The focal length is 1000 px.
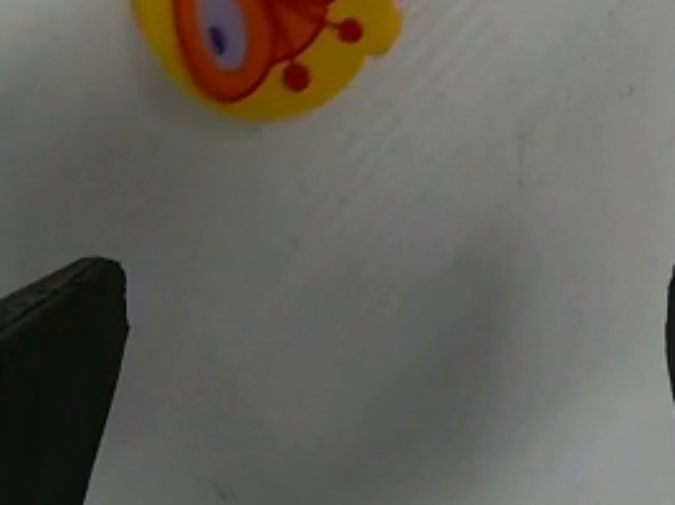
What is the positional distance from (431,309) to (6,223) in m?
0.090

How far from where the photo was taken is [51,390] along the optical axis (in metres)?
0.128

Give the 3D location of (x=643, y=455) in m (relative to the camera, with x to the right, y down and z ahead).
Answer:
(0.078, 0.052, 0.251)

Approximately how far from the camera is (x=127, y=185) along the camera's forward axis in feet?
0.639

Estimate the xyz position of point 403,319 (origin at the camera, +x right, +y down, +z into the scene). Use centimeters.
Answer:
(1.5, 1.4, 22.0)

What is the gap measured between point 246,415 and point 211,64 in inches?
3.45

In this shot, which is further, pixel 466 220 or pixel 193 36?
pixel 466 220

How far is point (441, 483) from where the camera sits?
0.238m

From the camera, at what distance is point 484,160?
0.212 m

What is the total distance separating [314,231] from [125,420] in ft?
0.181

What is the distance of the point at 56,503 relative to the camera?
5.15 inches

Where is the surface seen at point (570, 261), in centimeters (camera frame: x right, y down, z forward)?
(5.4, 0.2, 22.6)

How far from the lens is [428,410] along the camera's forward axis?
230 millimetres

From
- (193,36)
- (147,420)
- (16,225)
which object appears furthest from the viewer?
(147,420)

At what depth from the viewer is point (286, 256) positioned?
20.8 centimetres

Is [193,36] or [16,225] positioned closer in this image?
[193,36]

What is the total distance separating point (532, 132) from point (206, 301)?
78 mm

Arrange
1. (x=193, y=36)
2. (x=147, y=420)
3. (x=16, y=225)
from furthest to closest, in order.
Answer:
(x=147, y=420) > (x=16, y=225) > (x=193, y=36)

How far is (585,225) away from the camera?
0.735 ft

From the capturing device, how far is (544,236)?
0.222m

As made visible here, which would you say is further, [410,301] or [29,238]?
[410,301]

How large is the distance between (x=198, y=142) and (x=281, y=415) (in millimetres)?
64
